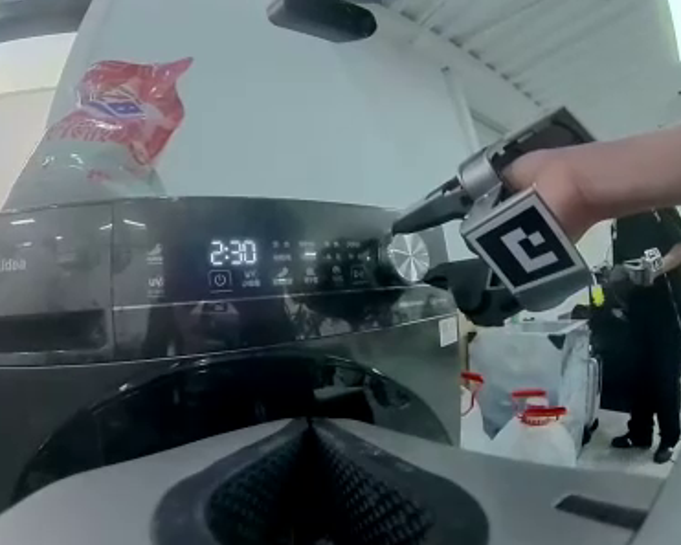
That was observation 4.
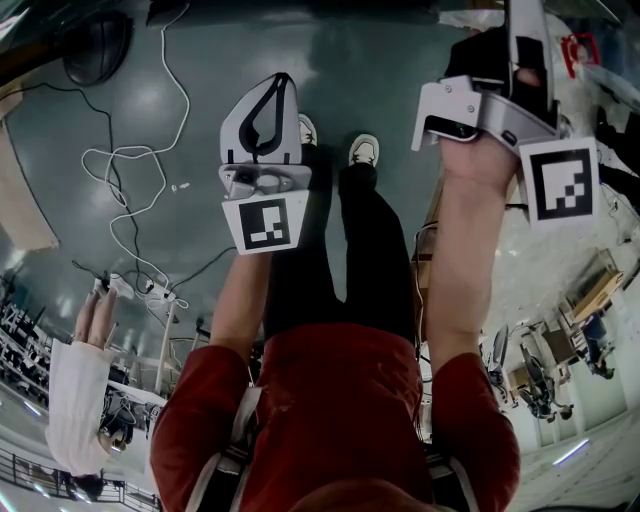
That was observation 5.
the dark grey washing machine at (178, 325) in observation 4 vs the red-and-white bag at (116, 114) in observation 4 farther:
red-and-white bag
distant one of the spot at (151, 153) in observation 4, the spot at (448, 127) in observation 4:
spot at (448, 127) in observation 4
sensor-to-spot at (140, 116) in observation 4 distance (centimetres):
24.9
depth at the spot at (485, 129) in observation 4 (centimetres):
245.8
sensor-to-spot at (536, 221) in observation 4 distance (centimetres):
14.1
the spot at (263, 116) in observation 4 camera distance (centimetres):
110.1
